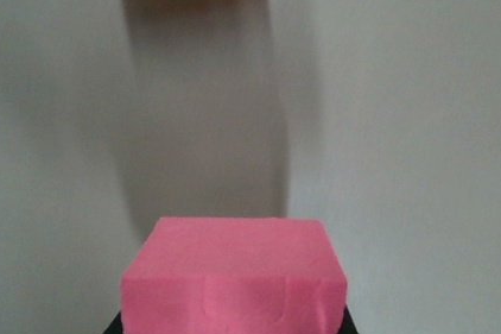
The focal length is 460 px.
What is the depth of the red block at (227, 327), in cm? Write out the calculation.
Real size ~ 5.6 cm
Edge pixels: (124, 327), (337, 327)
Apparent size = 337 - 124 = 213 px
Depth = focal length * real size / apparent size = 460 * 5.6 / 213 = 12.1 cm
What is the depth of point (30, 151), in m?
0.202
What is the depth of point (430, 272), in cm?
23.2
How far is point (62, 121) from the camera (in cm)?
20.1
